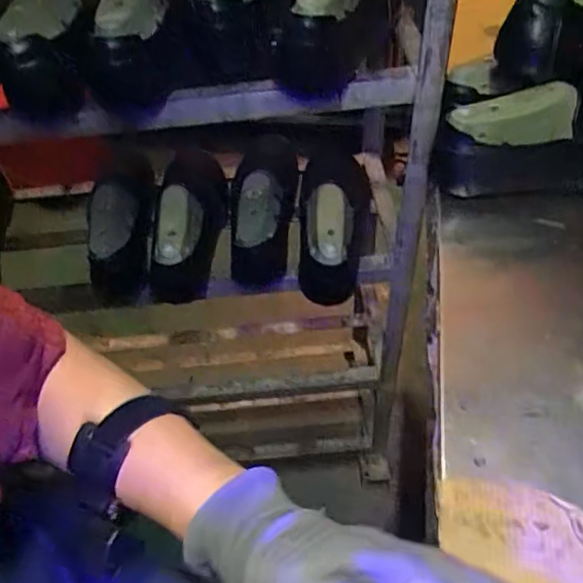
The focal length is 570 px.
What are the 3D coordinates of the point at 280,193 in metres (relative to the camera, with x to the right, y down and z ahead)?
(-0.014, -0.121, 0.710)

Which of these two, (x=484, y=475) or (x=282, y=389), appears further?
(x=282, y=389)

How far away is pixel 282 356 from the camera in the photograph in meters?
1.192

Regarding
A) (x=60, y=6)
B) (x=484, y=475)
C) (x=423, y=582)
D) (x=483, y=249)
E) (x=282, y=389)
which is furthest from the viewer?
(x=282, y=389)

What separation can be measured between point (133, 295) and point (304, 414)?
59.7 centimetres

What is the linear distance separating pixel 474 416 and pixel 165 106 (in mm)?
371

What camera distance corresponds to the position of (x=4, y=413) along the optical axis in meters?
0.300

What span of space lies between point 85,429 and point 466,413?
26.0 cm

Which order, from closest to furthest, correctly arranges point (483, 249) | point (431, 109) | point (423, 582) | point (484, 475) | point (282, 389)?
point (423, 582)
point (484, 475)
point (431, 109)
point (483, 249)
point (282, 389)

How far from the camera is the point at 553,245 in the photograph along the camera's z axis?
24.12 inches

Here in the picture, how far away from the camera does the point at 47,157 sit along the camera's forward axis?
86.8 centimetres

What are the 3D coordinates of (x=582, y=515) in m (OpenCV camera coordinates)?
(0.181, 0.140, 0.362)

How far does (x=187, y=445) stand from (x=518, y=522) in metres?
0.210

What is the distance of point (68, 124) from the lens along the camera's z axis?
0.532 metres

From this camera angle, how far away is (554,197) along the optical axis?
0.570 metres

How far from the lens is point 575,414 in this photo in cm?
41.3

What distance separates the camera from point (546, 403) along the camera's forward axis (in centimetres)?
41.9

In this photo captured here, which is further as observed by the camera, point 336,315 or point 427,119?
point 336,315

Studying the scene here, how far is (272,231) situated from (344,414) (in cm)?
63.4

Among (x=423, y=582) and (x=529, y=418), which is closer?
(x=423, y=582)

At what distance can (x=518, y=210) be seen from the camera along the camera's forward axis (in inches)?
22.85

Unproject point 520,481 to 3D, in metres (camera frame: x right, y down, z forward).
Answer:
(0.150, 0.125, 0.379)

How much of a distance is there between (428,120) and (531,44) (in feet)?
0.366
